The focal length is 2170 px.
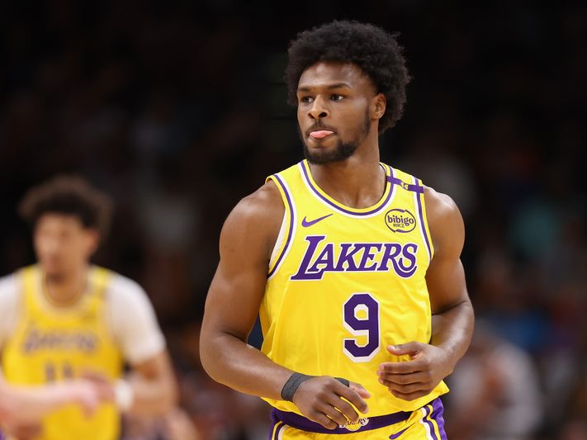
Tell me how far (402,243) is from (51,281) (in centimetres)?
616

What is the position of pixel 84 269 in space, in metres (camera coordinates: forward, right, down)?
(14.50, -1.40, 0.33)

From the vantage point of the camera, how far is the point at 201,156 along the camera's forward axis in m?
21.4

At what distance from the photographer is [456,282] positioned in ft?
29.6

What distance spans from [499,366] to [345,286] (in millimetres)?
10287

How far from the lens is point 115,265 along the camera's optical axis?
67.5 feet

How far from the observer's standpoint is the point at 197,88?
22.0 m

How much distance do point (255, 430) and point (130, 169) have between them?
3.79 meters

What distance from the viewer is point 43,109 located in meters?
20.5

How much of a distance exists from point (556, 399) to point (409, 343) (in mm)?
11809

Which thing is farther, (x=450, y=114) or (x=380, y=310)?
(x=450, y=114)

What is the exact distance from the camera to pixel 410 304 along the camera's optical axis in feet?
27.4

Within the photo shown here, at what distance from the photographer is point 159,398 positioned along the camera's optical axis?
550 inches

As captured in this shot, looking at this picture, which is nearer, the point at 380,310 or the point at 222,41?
the point at 380,310

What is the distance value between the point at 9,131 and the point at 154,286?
2.01 m

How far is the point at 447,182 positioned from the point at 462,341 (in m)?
12.9

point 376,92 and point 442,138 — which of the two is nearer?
point 376,92

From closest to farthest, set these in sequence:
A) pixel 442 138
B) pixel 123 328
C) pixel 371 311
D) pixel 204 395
pixel 371 311, pixel 123 328, pixel 204 395, pixel 442 138

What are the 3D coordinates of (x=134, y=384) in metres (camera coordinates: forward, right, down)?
(14.22, -1.04, 1.08)

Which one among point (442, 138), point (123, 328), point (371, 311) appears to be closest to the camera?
point (371, 311)

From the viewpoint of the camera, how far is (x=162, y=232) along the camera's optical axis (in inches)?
831

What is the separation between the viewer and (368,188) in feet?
28.3

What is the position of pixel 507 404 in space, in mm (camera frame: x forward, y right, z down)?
(18305, 1804, 1553)
